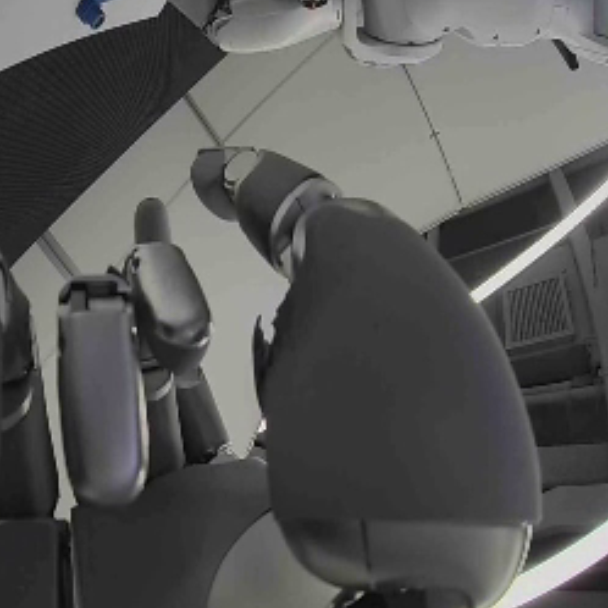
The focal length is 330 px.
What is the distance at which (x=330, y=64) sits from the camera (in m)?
1.291

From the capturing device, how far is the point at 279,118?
4.462 ft

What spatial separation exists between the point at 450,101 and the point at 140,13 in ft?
4.650

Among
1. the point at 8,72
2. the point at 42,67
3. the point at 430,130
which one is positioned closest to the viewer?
the point at 8,72

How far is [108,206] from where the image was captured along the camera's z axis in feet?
3.636

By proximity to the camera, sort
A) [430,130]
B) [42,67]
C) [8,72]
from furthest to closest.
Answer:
[430,130]
[42,67]
[8,72]

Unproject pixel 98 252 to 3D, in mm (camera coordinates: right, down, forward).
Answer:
(-819, -158, 1126)

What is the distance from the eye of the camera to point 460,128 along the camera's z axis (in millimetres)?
1357

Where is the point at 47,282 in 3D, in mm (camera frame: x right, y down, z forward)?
(-968, -52, 982)

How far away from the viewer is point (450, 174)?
1462 mm

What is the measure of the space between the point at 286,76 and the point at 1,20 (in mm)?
1364

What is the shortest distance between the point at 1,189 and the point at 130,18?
25.3 centimetres

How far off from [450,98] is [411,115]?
0.198 meters

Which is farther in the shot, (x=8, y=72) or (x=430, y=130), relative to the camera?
(x=430, y=130)

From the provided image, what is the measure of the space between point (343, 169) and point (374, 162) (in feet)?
0.496

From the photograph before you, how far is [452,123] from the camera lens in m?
1.352

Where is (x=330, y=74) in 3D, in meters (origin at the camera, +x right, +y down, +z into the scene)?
(0.146, -0.804, 1.305)

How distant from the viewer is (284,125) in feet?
4.481

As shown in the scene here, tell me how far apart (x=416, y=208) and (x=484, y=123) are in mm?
469

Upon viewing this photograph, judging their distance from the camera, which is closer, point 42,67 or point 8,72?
point 8,72

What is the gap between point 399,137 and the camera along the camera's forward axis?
4.581 feet

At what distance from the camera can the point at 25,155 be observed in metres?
0.298
